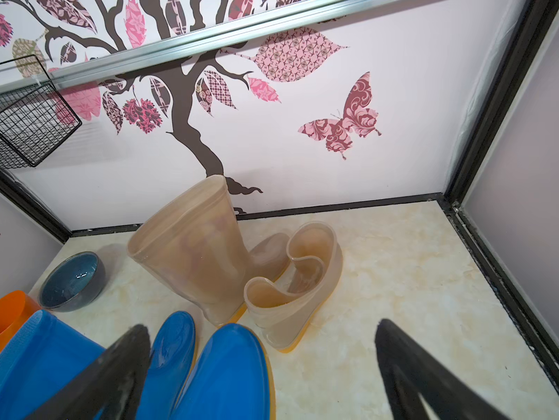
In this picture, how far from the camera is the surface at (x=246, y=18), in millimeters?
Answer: 385 mm
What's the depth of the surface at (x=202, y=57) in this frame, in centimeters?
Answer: 44.4 cm
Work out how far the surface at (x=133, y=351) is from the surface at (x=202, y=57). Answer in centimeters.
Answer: 49.8 cm
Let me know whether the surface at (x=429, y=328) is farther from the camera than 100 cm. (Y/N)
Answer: N
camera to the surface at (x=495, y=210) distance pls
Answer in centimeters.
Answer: 54.1 cm
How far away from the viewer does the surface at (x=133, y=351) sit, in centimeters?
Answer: 8.2 cm
